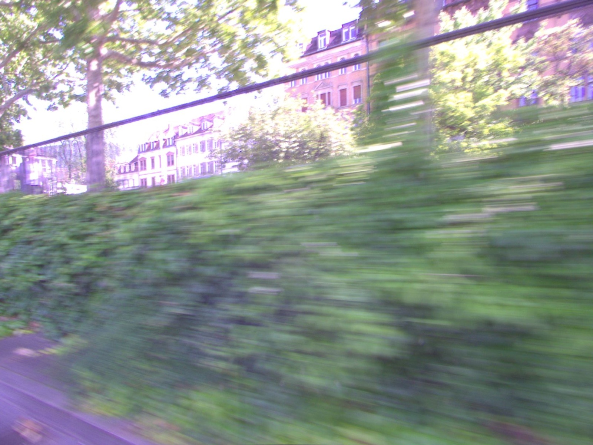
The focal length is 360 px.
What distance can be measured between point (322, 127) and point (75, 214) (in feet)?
10.4

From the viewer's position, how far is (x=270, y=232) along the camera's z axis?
97.0 inches

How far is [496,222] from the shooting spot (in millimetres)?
2153

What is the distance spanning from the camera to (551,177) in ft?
6.78

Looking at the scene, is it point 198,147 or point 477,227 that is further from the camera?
point 198,147

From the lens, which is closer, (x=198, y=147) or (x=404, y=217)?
(x=404, y=217)

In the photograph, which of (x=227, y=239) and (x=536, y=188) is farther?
(x=227, y=239)

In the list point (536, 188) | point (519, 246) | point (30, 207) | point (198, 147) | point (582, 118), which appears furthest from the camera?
point (30, 207)

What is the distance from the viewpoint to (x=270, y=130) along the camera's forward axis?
3.34m

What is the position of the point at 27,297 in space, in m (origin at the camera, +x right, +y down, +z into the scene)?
(-3.87, 1.03, 5.09)

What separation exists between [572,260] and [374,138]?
1.46 meters

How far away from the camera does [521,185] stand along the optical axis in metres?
2.03

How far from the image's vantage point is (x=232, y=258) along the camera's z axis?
2811 millimetres

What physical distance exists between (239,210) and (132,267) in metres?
1.26

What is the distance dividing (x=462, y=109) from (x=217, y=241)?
6.59 ft

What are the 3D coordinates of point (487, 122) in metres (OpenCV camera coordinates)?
(1.35, -0.68, 2.63)

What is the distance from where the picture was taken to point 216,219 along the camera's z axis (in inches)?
110

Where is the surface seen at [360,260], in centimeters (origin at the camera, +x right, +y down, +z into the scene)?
(36, 21, 208)

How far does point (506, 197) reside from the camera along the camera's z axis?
84.3 inches

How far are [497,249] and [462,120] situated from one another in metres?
1.04

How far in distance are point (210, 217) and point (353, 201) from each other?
1.24m

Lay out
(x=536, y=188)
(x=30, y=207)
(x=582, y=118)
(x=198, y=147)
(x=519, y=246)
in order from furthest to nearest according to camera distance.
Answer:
(x=30, y=207), (x=198, y=147), (x=582, y=118), (x=536, y=188), (x=519, y=246)

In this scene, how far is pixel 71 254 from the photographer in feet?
12.9
